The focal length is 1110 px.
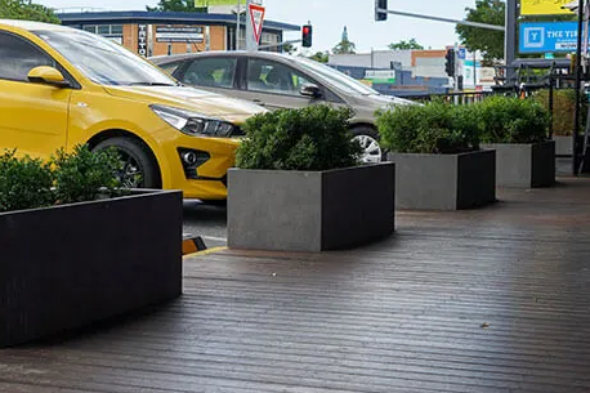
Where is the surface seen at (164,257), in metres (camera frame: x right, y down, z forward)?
(-0.69, 0.32, 5.82)

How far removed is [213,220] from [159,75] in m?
1.76

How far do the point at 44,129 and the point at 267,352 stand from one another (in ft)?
19.1

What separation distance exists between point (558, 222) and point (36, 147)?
4.67 m

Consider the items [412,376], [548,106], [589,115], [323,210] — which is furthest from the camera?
[548,106]

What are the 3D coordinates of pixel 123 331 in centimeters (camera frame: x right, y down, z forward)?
(-79, 62, 507)

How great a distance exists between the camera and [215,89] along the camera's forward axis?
13789 millimetres

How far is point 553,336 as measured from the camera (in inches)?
199

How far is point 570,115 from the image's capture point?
61.2 feet

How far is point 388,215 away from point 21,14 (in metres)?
49.3

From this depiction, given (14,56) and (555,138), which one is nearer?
(14,56)

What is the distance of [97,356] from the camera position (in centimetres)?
458

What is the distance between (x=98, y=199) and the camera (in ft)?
18.2

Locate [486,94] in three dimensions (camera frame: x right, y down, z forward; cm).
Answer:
(408, -217, 2378)

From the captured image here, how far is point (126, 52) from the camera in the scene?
1128 centimetres

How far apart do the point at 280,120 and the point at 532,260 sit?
6.65 ft

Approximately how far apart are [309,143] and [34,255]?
3391 millimetres

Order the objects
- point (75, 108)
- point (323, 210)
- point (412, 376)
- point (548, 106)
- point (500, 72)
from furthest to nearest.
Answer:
point (500, 72)
point (548, 106)
point (75, 108)
point (323, 210)
point (412, 376)

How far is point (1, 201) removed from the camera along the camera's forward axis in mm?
4959

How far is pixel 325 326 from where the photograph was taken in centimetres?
523

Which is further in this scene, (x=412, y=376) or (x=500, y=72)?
(x=500, y=72)

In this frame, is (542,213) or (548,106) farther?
(548,106)

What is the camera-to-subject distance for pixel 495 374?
14.4 ft
